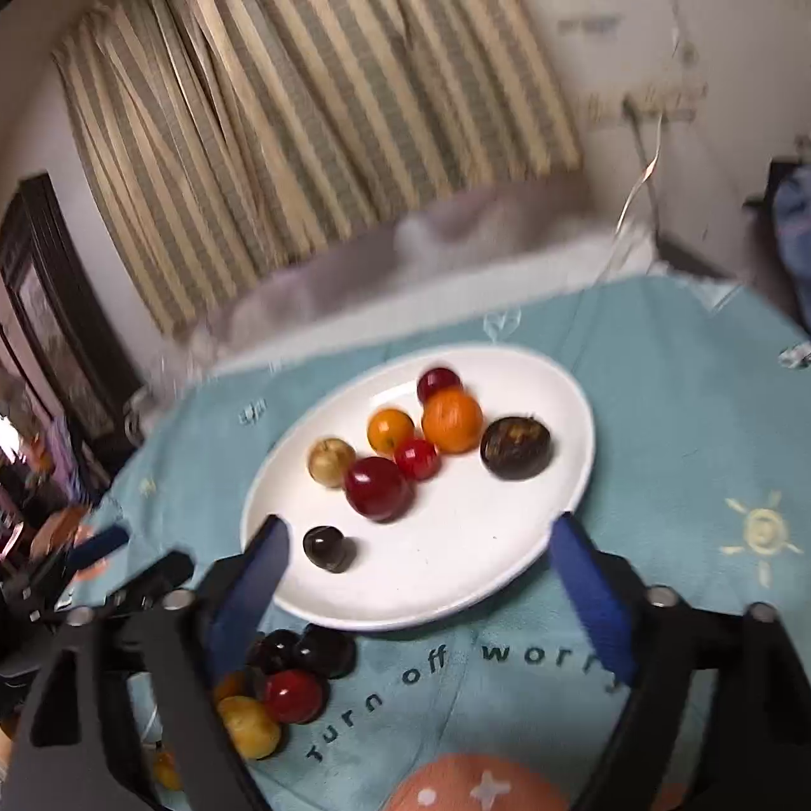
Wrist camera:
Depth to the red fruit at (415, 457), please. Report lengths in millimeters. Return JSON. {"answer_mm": 263}
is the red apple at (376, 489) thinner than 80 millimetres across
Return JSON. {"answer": true}
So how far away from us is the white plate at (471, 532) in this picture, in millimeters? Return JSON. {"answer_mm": 221}
